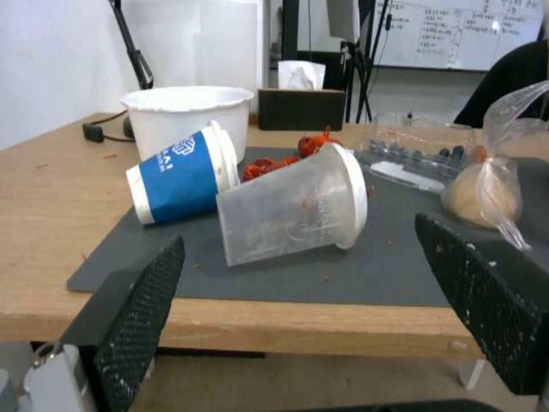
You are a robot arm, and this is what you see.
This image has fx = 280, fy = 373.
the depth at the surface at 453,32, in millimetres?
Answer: 2294
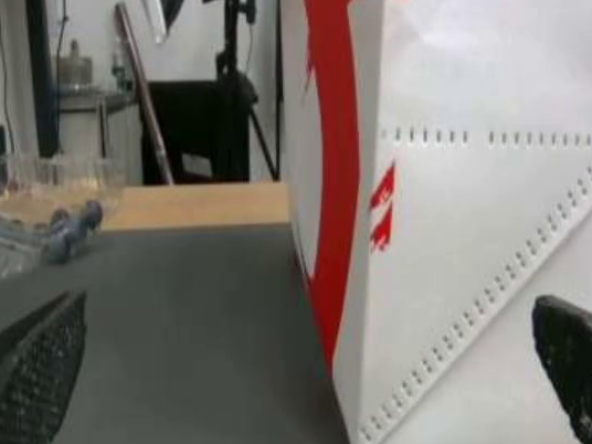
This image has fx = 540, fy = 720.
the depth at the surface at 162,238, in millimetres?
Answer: 513
